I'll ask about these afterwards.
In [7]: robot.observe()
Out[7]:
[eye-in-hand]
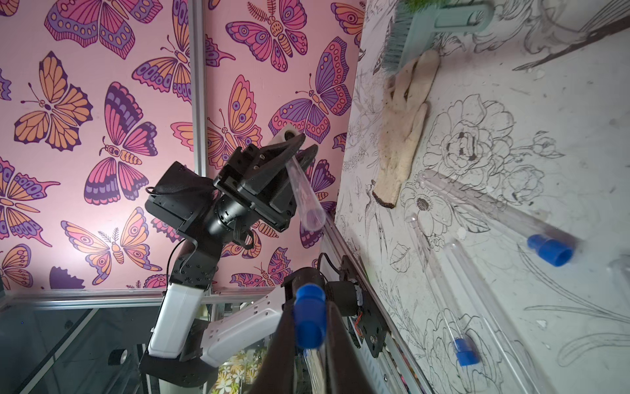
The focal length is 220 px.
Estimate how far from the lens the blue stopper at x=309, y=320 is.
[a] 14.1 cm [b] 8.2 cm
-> b
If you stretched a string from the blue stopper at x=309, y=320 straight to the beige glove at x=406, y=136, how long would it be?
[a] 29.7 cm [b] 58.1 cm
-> a
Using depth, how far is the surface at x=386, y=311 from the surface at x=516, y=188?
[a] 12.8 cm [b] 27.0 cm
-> b
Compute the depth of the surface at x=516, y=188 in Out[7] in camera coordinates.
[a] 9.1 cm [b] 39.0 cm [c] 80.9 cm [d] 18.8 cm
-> d
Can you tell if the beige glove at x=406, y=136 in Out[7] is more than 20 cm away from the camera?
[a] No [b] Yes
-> b
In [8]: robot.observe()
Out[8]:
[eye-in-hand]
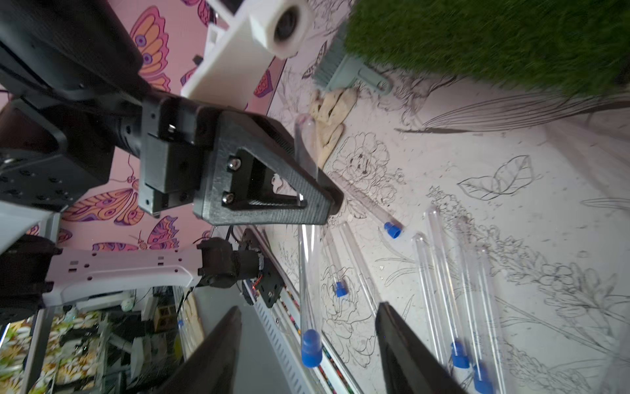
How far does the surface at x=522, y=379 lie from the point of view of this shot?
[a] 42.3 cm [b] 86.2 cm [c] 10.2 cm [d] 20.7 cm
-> d
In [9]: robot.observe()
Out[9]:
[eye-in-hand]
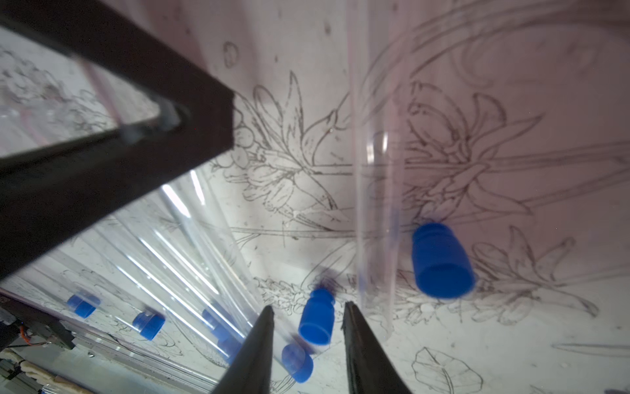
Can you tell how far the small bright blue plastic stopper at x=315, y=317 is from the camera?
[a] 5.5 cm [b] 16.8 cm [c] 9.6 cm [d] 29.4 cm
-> c
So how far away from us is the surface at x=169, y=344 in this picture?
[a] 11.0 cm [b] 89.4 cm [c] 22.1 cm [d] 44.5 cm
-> c
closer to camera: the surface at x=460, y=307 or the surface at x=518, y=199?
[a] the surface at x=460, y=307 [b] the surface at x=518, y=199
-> b
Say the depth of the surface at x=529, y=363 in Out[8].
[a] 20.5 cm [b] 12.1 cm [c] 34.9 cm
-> a
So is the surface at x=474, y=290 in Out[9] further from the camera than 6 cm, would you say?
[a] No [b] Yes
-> b
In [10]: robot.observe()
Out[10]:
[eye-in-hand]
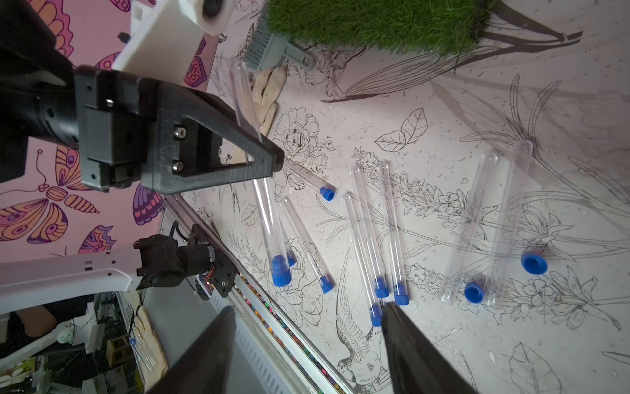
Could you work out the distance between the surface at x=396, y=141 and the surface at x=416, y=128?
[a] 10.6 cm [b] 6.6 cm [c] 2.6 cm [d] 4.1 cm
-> c
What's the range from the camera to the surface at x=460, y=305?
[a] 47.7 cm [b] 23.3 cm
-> b
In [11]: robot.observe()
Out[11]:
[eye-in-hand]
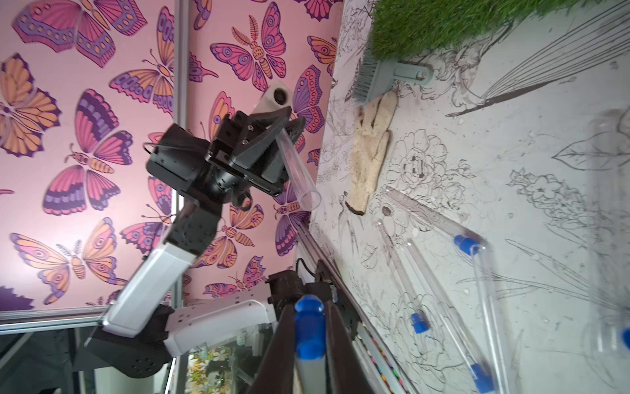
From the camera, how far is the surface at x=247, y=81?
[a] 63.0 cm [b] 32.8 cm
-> a
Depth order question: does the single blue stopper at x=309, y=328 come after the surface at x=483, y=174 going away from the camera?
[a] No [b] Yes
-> a
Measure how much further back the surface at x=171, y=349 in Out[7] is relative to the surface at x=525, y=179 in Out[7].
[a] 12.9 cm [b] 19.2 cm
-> b
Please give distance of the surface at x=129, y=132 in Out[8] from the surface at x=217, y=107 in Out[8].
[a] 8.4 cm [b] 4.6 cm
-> a
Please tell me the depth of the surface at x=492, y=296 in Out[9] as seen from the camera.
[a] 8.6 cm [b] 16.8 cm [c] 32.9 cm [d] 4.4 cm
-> a
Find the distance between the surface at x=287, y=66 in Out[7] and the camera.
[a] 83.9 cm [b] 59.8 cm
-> b
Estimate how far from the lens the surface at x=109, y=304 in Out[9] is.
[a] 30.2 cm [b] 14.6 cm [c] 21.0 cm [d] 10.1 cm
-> c
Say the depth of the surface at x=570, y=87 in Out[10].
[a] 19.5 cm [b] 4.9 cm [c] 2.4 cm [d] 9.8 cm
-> a
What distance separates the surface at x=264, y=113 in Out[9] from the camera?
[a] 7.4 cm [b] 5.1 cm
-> a
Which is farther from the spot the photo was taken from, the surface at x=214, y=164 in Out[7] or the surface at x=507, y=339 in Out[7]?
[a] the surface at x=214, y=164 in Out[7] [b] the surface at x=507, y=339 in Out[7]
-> a
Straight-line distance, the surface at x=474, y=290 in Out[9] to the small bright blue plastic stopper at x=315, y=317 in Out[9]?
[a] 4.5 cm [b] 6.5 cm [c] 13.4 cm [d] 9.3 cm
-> b
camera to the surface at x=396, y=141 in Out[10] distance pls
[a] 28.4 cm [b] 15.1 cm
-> a
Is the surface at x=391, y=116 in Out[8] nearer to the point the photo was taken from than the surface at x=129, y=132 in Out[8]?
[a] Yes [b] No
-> b
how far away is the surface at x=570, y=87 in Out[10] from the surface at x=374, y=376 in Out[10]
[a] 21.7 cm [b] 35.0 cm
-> b
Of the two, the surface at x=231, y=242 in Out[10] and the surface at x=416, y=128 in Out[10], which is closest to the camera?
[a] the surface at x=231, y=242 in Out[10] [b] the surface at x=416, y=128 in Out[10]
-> b
